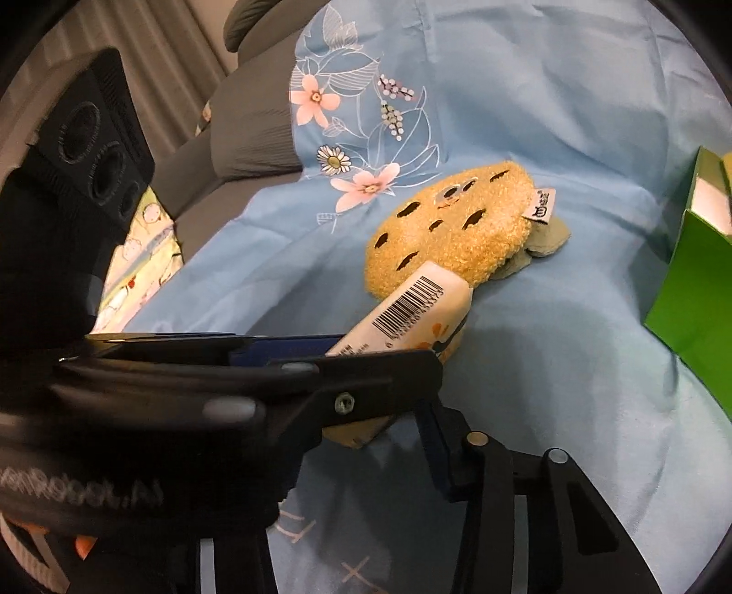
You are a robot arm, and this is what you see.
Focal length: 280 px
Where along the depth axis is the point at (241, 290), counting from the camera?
Around 9.4in.
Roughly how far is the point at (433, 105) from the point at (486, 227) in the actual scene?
Around 10.1in.
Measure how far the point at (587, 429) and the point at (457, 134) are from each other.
Around 12.4in.
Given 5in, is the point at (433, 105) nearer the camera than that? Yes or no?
No.
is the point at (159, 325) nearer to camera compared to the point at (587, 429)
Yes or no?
No.
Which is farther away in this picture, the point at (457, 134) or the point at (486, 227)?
The point at (457, 134).
